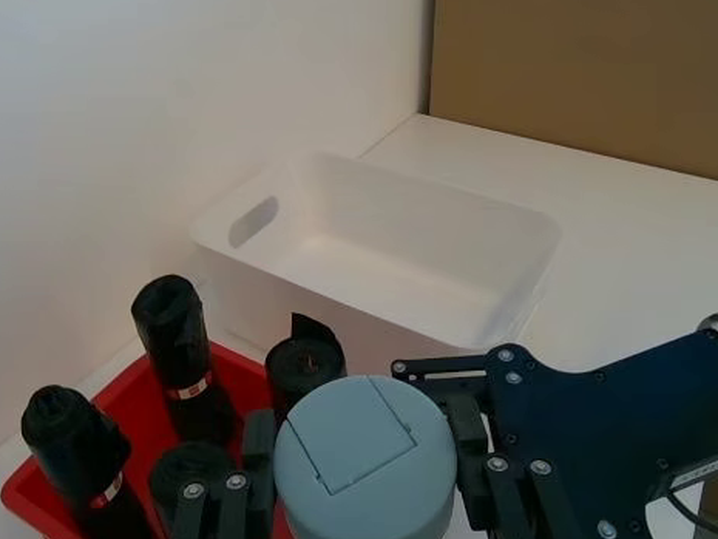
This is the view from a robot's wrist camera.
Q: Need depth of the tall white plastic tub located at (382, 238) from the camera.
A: The distance between the camera and the tall white plastic tub located at (382, 238) comes out to 67.2 cm.
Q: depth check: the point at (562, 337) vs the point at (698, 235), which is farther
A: Comparing the point at (698, 235) and the point at (562, 337), the more distant object is the point at (698, 235).
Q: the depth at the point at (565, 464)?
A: The depth of the point at (565, 464) is 21.1 cm.
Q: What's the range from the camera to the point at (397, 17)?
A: As far as I can tell, the point at (397, 17) is 85.2 cm from the camera.
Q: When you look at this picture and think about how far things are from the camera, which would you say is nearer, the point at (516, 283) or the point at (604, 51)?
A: Of the point at (516, 283) and the point at (604, 51), the camera is closer to the point at (516, 283).
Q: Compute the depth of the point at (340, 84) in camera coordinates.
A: From the lens, the point at (340, 84) is about 78.1 cm away.
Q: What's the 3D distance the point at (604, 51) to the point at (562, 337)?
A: The 3D distance between the point at (604, 51) and the point at (562, 337) comes to 43.7 cm.
